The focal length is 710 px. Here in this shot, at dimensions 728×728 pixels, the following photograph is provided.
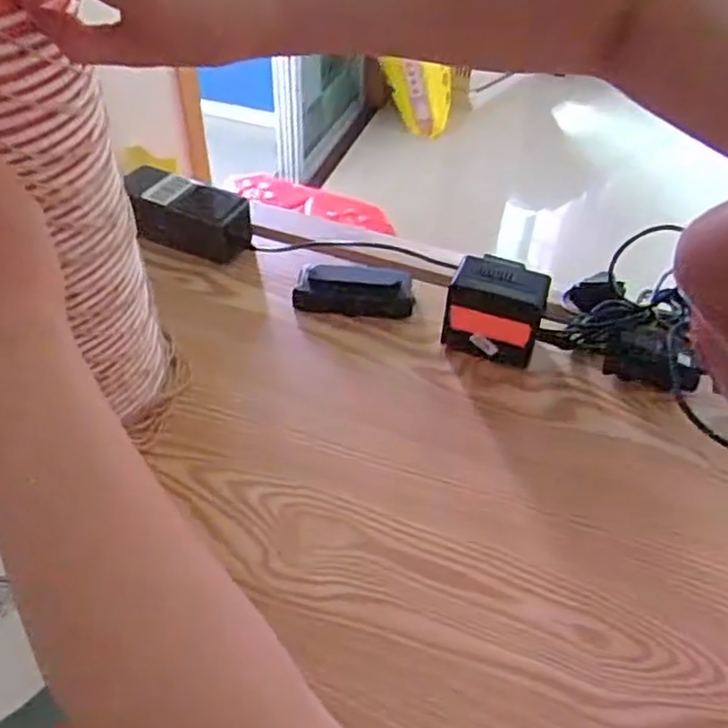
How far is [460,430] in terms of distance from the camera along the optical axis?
56.0cm

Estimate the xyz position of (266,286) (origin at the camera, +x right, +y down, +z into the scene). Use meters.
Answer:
(-0.092, -0.073, 0.663)

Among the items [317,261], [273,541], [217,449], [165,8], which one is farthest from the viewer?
[317,261]

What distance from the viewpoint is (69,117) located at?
384mm

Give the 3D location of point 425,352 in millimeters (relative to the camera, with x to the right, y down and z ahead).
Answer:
(53, -10, 615)

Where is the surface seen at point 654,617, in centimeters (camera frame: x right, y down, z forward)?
(18.7, 16.4, 45.5)

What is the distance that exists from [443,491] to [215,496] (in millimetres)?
164

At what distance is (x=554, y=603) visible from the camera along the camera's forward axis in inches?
18.07

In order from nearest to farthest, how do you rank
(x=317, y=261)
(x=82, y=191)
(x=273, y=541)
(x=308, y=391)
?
(x=82, y=191)
(x=273, y=541)
(x=308, y=391)
(x=317, y=261)

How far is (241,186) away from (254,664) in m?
0.957

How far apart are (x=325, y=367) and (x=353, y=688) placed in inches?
10.53

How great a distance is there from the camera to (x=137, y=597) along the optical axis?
0.847 ft

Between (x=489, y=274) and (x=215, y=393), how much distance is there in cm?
24.3

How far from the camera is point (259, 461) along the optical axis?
525mm

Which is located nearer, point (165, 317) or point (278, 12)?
point (278, 12)

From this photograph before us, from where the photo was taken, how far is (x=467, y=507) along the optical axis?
0.508 meters

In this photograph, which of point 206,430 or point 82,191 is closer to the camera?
point 82,191

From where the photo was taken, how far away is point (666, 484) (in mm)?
527

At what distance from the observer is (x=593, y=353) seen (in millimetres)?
608

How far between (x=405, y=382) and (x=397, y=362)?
0.076ft

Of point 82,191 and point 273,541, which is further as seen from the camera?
point 273,541

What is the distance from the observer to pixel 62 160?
39.1cm

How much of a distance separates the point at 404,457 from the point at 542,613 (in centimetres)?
14.9
